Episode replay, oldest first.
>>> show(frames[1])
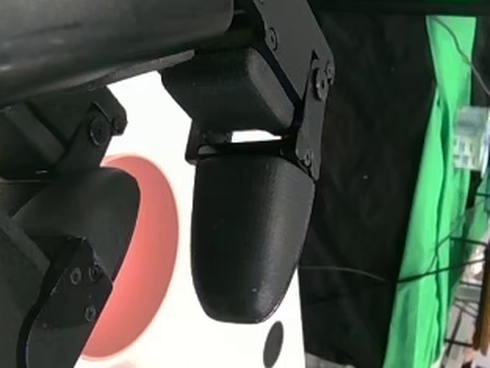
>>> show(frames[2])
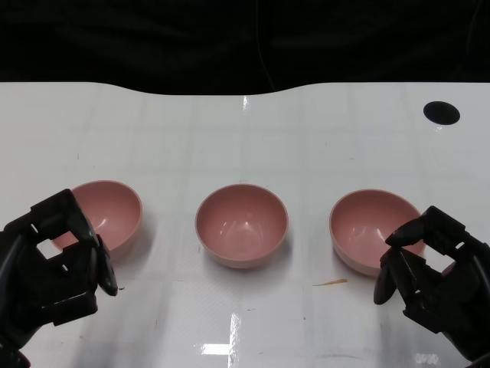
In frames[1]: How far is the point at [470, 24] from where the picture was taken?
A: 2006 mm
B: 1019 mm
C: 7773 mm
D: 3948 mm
B: 1019 mm
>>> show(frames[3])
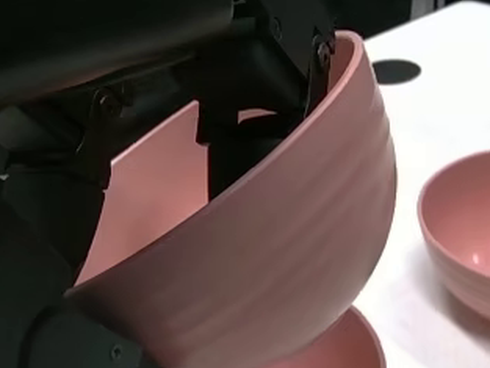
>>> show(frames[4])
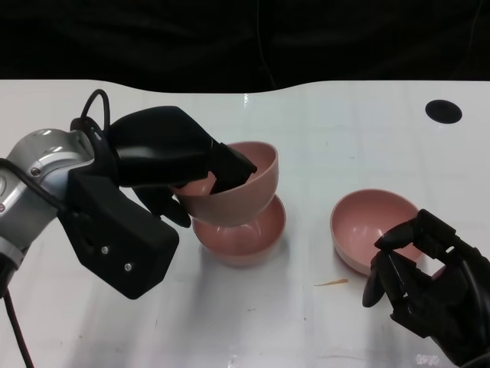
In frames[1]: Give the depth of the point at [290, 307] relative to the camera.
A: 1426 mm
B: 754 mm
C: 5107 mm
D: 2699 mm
B: 754 mm
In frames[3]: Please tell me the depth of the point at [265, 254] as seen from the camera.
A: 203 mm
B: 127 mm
B: 127 mm
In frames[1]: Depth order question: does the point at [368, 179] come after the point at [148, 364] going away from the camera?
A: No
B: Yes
B: Yes
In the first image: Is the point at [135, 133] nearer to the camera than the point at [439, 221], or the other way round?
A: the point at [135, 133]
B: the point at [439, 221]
A: the point at [135, 133]
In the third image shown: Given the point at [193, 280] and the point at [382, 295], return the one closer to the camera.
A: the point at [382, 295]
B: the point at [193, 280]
B: the point at [193, 280]
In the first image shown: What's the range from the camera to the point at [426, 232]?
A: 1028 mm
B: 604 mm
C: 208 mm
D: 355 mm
A: 1028 mm
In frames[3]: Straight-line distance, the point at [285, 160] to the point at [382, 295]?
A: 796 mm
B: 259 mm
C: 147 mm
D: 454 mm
B: 259 mm
